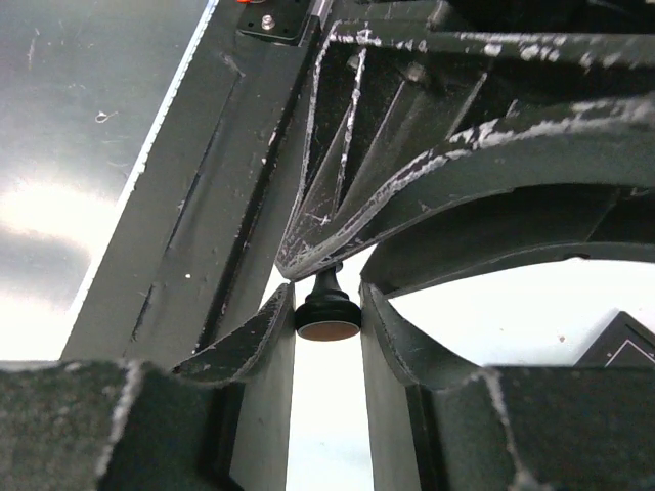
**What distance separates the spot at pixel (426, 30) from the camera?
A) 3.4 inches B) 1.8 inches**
A

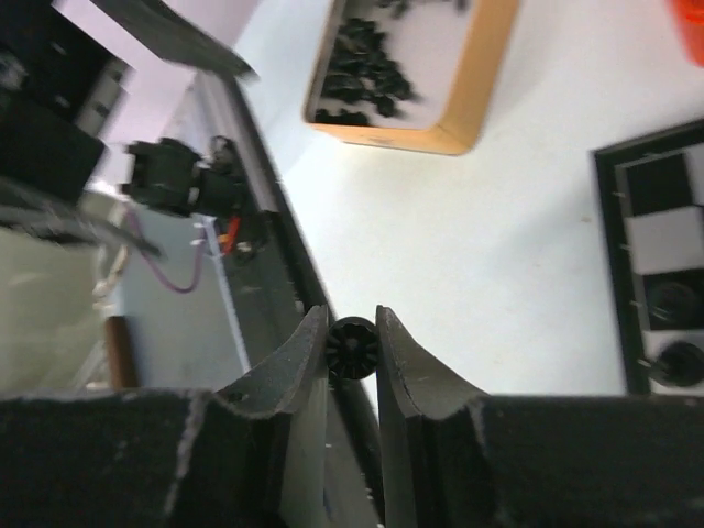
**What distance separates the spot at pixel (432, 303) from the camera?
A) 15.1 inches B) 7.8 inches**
A

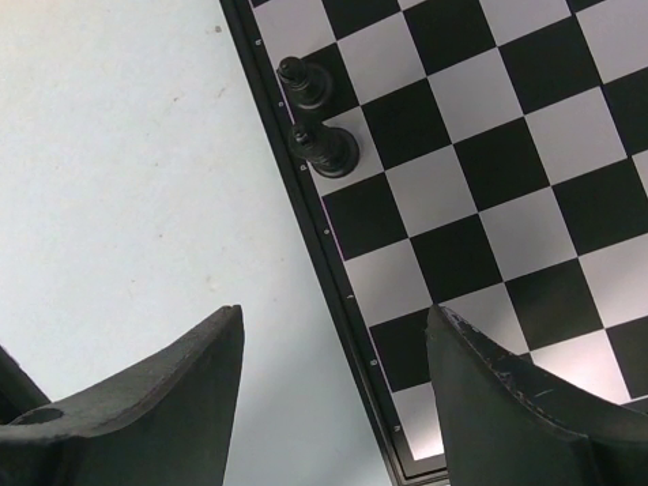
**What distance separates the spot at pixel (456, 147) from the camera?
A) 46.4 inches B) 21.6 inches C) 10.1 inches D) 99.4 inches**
C

